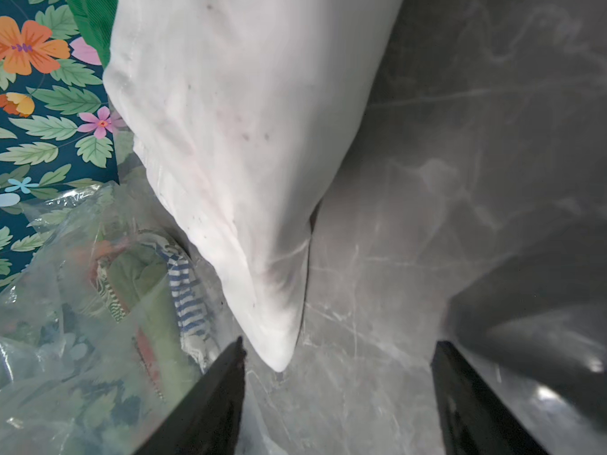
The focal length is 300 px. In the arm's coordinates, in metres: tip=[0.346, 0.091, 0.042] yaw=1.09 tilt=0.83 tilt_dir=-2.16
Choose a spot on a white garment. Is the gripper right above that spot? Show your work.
White garment: pixel (256, 11)
Where the gripper would land: (390, 307)
Error right in the picture ≈ -0.034 m
Error up in the picture ≈ 0.094 m
Picture right, in the arm's axes = (cos(yaw), sin(yaw)) = (cos(1.09), sin(1.09)) = (0.462, 0.887)
Picture up, in the arm's axes = (-sin(yaw), cos(yaw)) = (-0.887, 0.462)
Move = error right · picture right + error up · picture up = -0.034 · (0.462, 0.887) + 0.094 · (-0.887, 0.462) = (-0.099, 0.013) m
Goal = tip + move = (0.346, 0.091) + (-0.099, 0.013) = (0.247, 0.104) m
Length of the move = √((-0.099)² + 0.013²) = 0.100 m
Lined up (within 0.02 m)? 0.100 ≥ 0.02, so no
